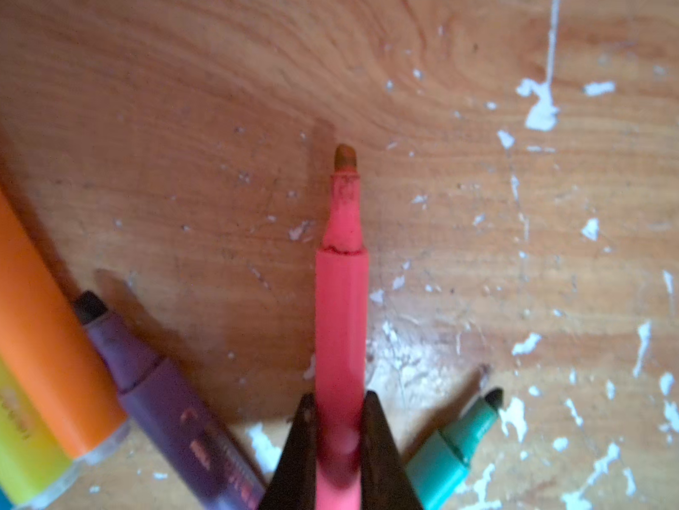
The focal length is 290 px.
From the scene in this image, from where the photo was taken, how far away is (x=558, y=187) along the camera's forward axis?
0.098 m

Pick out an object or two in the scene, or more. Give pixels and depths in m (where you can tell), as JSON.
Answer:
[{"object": "orange pen", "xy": [7, 265], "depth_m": 0.066}, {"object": "purple pen", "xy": [167, 406], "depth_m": 0.081}, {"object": "pink pen", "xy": [340, 309]}]

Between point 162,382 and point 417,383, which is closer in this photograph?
point 162,382

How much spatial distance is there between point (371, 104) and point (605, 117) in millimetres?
79

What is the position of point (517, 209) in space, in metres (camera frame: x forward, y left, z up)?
(0.097, -0.060, 0.014)

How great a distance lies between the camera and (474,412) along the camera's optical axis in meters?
0.104

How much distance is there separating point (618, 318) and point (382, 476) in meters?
0.114

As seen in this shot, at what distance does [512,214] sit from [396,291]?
0.150 feet

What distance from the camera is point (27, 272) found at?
6.9 cm

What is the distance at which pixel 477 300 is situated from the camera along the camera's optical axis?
103 mm

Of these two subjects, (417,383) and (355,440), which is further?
(417,383)

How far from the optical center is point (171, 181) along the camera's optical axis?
0.257ft

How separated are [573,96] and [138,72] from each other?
0.421 feet

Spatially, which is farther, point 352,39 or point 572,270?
point 572,270

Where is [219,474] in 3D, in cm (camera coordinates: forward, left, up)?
(8.9, 3.7, -6.3)

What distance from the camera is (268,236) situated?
8.6cm

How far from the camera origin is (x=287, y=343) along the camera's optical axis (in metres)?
0.095

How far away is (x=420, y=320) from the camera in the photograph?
10.1cm
